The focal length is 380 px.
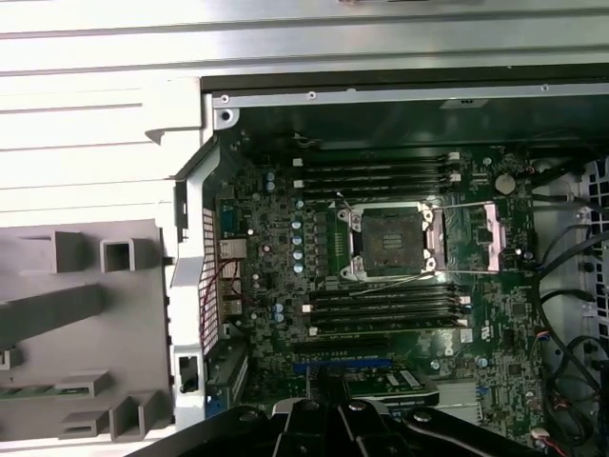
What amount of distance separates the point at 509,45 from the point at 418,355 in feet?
1.085

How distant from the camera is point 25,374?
36.7 centimetres

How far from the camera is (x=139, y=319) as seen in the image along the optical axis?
372mm

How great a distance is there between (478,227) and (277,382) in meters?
0.244

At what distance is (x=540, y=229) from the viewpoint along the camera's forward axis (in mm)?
382

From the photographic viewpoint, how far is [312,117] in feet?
0.817

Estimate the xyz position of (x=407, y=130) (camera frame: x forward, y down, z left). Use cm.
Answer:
(30.2, -8.3, -8.4)

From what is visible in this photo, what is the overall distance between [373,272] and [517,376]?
6.84 inches

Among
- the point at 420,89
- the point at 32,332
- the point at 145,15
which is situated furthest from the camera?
the point at 145,15

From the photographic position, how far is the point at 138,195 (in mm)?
380

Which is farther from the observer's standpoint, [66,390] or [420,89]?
[66,390]

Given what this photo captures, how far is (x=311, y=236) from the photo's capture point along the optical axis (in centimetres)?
36.2

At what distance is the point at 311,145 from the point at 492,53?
21.9 centimetres

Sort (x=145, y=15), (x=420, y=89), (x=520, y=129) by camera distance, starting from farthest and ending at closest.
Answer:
1. (x=145, y=15)
2. (x=520, y=129)
3. (x=420, y=89)

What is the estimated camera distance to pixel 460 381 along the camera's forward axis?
360 millimetres

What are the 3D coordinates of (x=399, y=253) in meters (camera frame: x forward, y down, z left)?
(0.362, 0.019, -0.092)

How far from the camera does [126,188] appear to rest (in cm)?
38.0

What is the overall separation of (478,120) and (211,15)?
0.286m

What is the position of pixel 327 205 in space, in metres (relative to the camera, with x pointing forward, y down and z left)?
(0.364, -0.027, -0.024)

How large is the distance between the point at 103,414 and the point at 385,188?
34.7 cm

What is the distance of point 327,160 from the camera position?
36.4 cm

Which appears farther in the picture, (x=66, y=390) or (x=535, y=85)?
(x=66, y=390)

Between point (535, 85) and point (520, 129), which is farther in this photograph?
point (520, 129)
